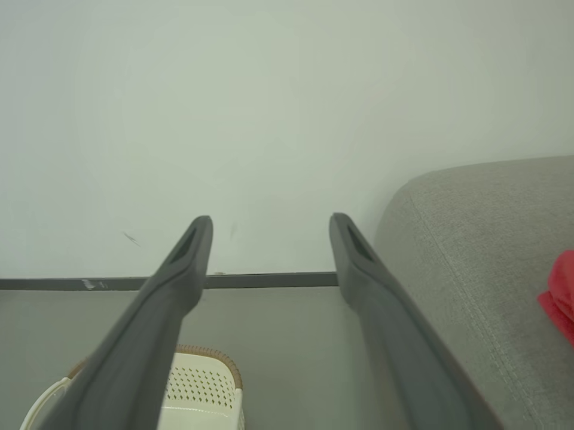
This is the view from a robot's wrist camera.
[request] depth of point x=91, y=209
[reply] 63.6 centimeters or so.
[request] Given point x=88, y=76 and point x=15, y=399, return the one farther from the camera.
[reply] The farther one is point x=15, y=399.
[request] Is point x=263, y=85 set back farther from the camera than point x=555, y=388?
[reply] Yes
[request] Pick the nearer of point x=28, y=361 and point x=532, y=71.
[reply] Should be point x=532, y=71.
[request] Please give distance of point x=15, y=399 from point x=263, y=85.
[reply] ~81.9 centimeters
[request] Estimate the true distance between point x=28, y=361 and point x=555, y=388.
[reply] It comes to 93.1 centimeters.
